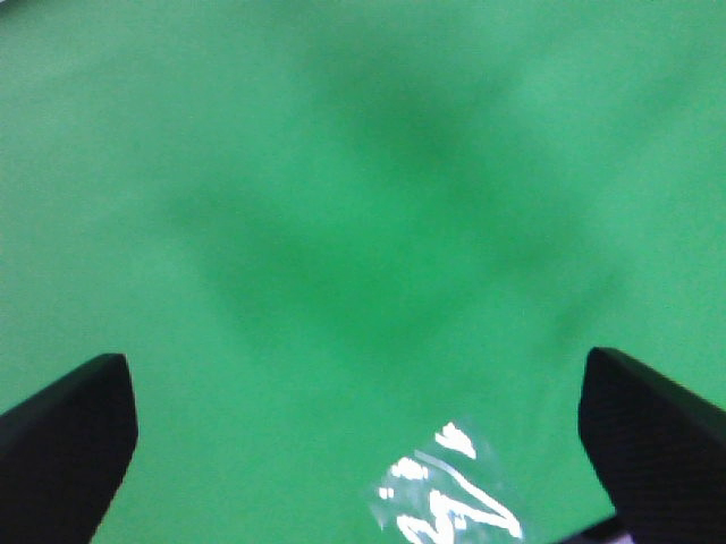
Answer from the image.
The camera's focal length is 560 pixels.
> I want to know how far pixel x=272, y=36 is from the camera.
10.2 in.
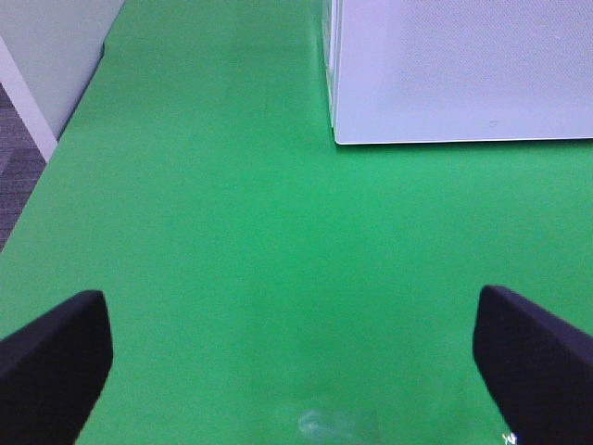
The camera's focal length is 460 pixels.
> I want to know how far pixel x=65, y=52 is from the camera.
25.1 in.
